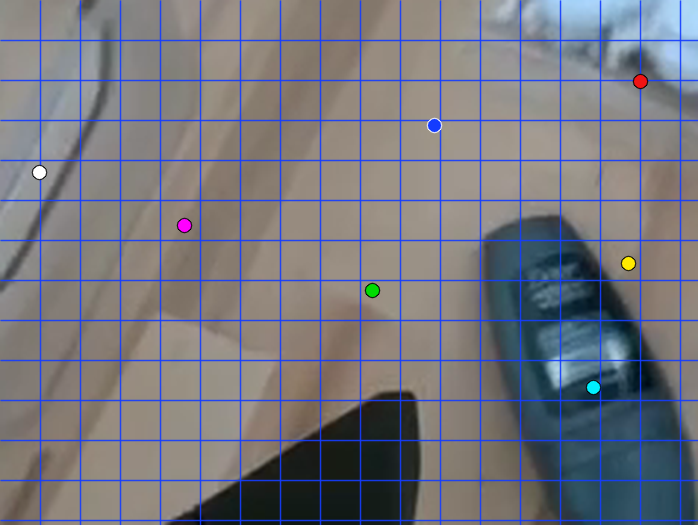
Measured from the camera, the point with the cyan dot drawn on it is 261 mm away.
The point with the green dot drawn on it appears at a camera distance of 312 mm.
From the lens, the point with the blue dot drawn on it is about 323 mm away.
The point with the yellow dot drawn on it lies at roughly 306 mm from the camera.
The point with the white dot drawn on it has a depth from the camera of 330 mm.
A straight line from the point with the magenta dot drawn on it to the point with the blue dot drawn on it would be 87 mm long.
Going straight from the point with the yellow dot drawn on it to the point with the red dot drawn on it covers 63 mm.
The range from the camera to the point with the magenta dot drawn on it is 322 mm.
